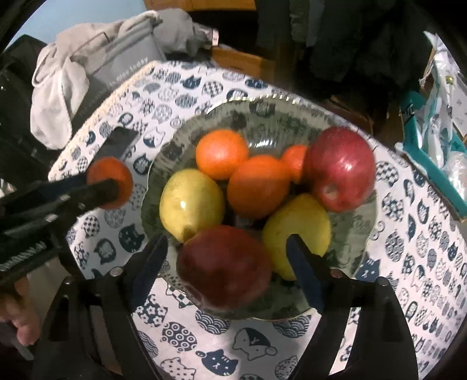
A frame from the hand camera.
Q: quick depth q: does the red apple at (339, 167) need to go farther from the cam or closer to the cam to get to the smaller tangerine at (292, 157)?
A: farther
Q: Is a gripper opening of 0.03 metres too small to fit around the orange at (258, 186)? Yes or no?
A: yes
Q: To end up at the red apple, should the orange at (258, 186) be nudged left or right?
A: right
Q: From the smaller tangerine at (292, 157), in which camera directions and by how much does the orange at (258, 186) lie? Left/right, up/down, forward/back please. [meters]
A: left 0.040, down 0.030 and back 0.022
